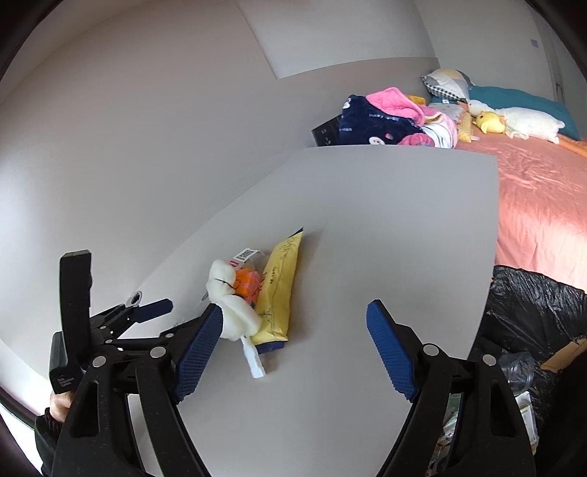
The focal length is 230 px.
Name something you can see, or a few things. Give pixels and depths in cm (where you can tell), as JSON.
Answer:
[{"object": "pink cover", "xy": [543, 191]}, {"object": "foam toy", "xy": [235, 312], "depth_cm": 17.6}, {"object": "black trash bag", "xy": [536, 323]}]

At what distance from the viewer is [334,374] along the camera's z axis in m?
0.155

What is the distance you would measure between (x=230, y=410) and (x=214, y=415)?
2.0 centimetres

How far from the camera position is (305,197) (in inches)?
14.83

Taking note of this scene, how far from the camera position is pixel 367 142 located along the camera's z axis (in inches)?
21.72

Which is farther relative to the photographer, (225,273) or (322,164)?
(322,164)

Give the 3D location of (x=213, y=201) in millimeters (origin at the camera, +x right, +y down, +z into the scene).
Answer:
(-178, -99, 468)

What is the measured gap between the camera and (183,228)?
0.435m

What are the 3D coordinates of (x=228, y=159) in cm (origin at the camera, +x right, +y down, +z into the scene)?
(-14.7, -19.7, 46.3)

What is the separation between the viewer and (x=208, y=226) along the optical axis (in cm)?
44.9

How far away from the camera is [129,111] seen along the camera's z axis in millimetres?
283

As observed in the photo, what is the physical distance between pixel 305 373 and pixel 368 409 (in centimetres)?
6.1

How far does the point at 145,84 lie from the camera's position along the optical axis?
28.2 cm

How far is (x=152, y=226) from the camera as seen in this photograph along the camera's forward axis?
15.27 inches

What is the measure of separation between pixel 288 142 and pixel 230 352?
1.719 ft

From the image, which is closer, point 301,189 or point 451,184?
point 451,184

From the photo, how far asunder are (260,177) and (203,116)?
8.10 inches

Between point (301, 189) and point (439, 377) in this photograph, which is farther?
point (301, 189)
